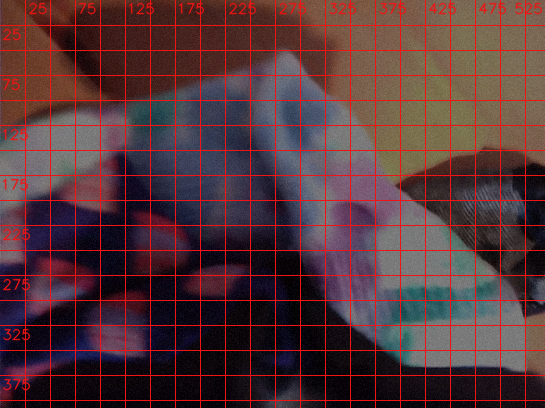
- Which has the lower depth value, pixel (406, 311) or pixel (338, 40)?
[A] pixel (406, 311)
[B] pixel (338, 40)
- A
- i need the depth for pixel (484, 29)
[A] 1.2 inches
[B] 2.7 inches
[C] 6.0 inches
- C
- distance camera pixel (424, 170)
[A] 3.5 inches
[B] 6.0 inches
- B
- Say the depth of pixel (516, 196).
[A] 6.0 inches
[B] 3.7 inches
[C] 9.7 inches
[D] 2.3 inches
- A
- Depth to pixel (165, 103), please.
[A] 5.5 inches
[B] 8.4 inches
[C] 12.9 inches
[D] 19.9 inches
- A
